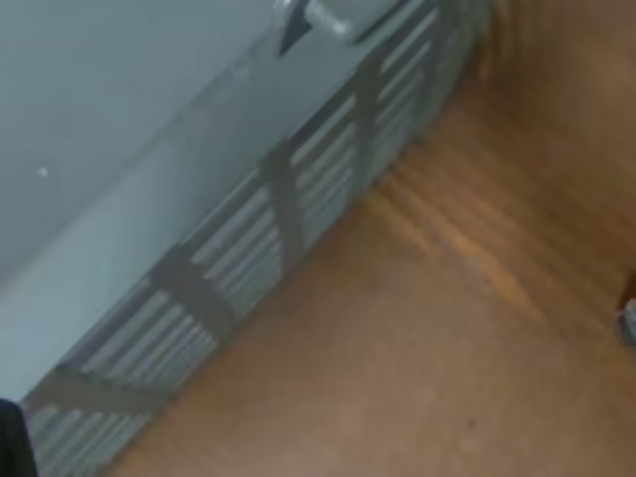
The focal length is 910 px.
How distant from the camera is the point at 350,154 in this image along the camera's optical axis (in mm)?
300

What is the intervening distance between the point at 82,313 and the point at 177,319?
0.124 meters

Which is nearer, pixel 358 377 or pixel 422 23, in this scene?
pixel 422 23

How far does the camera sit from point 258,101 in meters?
0.158

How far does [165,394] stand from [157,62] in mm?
159

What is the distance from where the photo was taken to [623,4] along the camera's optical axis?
1.496 feet

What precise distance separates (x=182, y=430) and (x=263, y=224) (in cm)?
17.3

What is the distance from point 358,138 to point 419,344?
0.152m

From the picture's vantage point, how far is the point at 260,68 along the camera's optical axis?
15.9cm

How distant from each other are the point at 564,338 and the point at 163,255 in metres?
0.297

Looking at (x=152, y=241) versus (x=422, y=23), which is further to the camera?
(x=422, y=23)

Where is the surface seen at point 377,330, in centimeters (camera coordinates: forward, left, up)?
(42.1, -2.9, -4.1)

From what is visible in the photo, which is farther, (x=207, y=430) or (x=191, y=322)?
(x=207, y=430)

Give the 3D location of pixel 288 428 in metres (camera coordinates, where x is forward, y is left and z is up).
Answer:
(0.413, 0.011, -0.082)

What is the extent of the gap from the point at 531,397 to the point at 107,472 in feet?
0.605

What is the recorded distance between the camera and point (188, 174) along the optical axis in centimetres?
15.6

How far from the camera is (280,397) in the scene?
1.367 feet

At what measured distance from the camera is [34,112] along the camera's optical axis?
0.436 metres

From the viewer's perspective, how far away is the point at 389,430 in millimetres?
409

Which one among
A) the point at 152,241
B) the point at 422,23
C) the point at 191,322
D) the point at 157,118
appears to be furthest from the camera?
the point at 157,118

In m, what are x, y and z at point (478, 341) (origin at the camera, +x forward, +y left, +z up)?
(0.416, -0.074, -0.047)

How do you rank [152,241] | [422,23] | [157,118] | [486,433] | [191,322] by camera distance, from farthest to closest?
[157,118], [486,433], [191,322], [422,23], [152,241]

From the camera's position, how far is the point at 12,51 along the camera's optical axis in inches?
17.45
